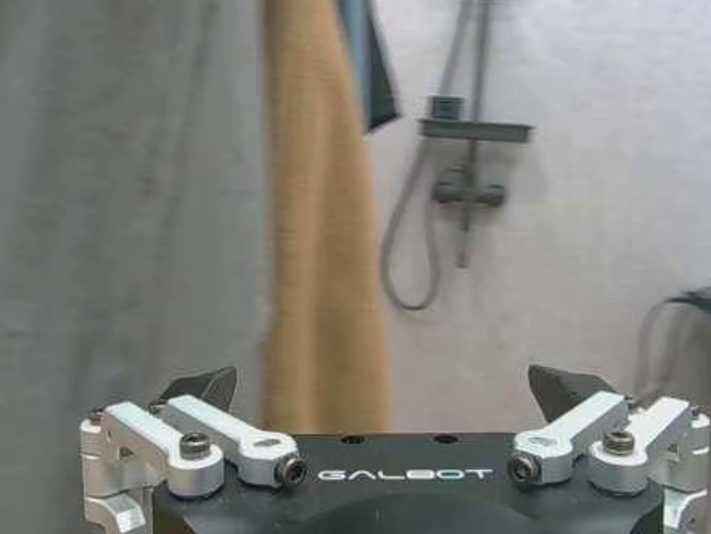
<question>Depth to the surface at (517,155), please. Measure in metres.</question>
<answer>Depth: 1.501 metres.</answer>
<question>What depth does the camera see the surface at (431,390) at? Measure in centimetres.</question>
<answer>165.6 centimetres.</answer>
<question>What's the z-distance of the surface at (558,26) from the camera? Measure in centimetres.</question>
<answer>Its depth is about 142.8 centimetres.</answer>
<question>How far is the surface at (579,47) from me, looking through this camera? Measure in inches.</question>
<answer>Roughly 56.3 inches from the viewpoint.</answer>
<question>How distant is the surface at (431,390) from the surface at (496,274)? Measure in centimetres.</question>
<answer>It comes to 37.1 centimetres.</answer>
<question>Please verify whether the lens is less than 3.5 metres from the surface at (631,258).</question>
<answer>Yes.</answer>
